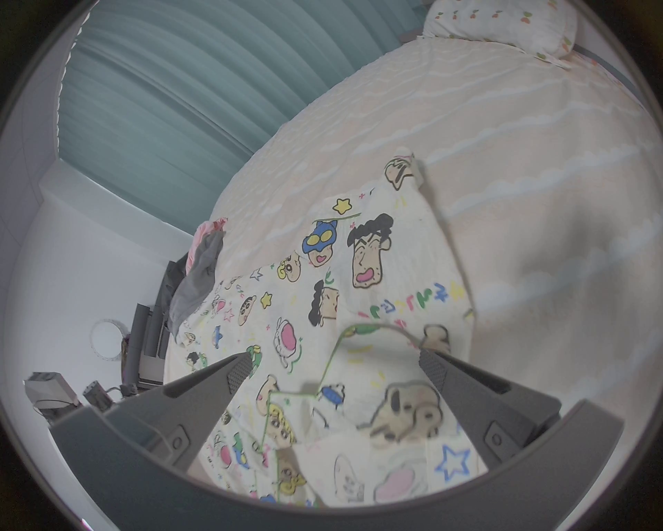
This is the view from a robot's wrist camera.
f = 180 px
1. Which is the closer of the two, pixel (253,392) or pixel (469,303)?
a: pixel (253,392)
b: pixel (469,303)
b
2. Which is the closer of the two, pixel (436,289) or pixel (281,188)?
a: pixel (436,289)
b: pixel (281,188)
a
3. Which is the closer of the two, pixel (473,279) or pixel (396,140)?
a: pixel (396,140)
b: pixel (473,279)
b
